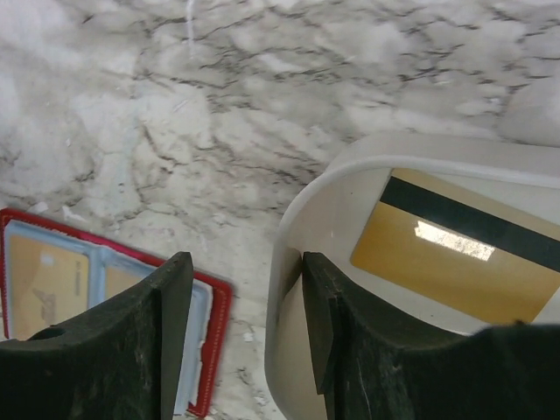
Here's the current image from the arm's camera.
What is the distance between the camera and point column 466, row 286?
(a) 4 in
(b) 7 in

(b) 7 in

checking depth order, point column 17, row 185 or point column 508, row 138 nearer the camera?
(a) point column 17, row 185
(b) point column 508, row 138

(b) point column 508, row 138

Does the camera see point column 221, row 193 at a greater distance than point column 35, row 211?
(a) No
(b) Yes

(a) No

